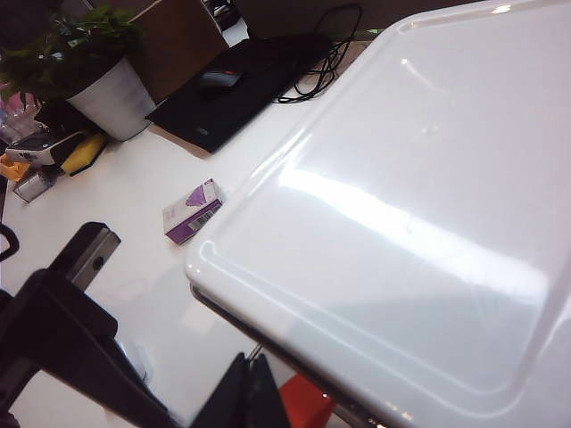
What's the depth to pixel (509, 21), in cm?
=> It's about 15.8 cm away.
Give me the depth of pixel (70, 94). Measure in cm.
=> Around 84.8 cm.
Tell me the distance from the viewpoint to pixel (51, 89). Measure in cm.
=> It's roughly 83.4 cm from the lens.
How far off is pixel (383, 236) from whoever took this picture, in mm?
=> Approximately 113 mm.
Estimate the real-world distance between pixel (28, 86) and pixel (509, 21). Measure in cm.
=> About 91.9 cm, straight-line.
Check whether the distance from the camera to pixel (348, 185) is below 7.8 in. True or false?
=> True
